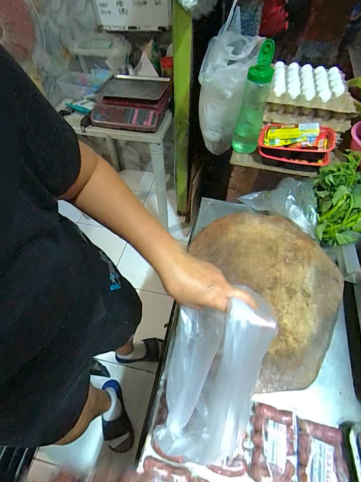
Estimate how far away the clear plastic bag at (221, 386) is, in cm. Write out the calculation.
Edges: (243, 287), (204, 465)
Real span ≈ 29.7 cm
Span in the image = sqrt((243 - 204)^2 + (465 - 287)^2) = 182 px
Focal length ≈ 250 px
Distance from the camera = focal length * real span / span in the image = 250 * 29.7 / 182 = 40.8 cm
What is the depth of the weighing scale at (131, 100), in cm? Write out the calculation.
Edges: (95, 104), (169, 104)
Real span ≈ 34.8 cm
Span in the image = 169 - 95 = 74 px
Distance from the camera = focal length * real span / span in the image = 250 * 34.8 / 74 = 117.6 cm
